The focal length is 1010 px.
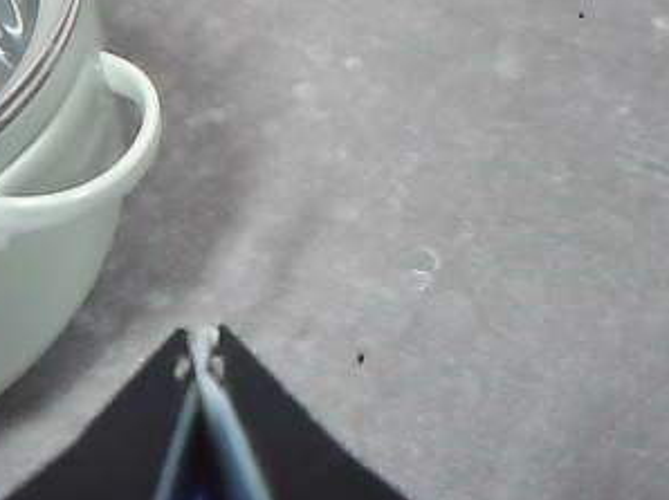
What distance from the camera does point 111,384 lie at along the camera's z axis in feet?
1.253

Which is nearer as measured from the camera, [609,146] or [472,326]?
[472,326]

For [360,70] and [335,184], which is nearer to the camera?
[335,184]

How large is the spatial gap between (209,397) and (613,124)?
0.402m

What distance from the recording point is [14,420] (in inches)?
14.53

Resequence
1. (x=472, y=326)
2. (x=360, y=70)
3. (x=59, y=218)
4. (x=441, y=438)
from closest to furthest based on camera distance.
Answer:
(x=59, y=218) → (x=441, y=438) → (x=472, y=326) → (x=360, y=70)

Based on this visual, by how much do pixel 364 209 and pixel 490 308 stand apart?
0.222 feet

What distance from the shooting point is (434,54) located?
502mm

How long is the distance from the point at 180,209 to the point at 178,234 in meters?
0.014

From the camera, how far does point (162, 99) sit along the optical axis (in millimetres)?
473

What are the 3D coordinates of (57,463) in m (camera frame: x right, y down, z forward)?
(-0.025, 0.019, 0.092)

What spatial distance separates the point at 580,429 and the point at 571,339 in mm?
38

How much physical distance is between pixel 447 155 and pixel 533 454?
14.3 centimetres

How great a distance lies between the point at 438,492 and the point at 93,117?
17.5cm

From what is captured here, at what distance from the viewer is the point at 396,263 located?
0.425 meters

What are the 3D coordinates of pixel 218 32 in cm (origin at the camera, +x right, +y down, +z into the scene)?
(-5.8, -11.1, 50.4)

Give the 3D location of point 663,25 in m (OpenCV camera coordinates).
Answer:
(0.162, -0.113, 0.523)

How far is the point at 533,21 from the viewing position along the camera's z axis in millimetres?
521

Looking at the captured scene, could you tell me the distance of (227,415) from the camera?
0.345 ft

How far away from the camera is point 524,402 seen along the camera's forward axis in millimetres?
390

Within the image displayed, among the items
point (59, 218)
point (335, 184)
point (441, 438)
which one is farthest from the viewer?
point (335, 184)

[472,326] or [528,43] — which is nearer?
[472,326]

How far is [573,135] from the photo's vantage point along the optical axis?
0.474 m
